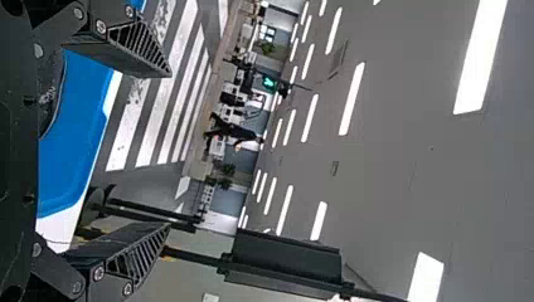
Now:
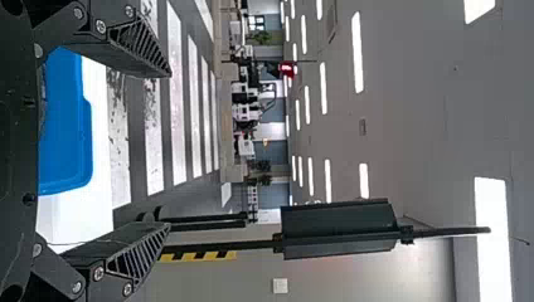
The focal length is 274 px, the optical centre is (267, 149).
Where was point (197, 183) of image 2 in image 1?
[158, 169]
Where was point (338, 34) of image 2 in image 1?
[339, 74]
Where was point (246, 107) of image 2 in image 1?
[230, 109]
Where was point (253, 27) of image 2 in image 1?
[263, 35]
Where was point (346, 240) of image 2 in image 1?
[290, 281]
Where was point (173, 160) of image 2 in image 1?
[143, 141]
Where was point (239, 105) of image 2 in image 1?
[225, 105]
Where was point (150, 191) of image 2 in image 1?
[109, 167]
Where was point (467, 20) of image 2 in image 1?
[455, 112]
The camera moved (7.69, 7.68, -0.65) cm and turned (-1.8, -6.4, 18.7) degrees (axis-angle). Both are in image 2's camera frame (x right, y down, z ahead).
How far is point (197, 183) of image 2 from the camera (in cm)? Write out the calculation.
In image 1: (158, 169)
Lens distortion: small
With the camera's turn undone = (158, 169) rotated by (1.8, 6.4, -18.7) degrees = (202, 188)
Shift in x = 202 - 197 = 5 px, too small to triangulate
Depth ≈ 422.0 cm
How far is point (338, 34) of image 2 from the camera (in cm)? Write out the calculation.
In image 1: (339, 74)
Lens distortion: small
With the camera's turn undone = (339, 74) rotated by (1.8, 6.4, -18.7) degrees = (342, 37)
Shift in x = 342 - 338 = 4 px, too small to triangulate
Depth ≈ 536.3 cm
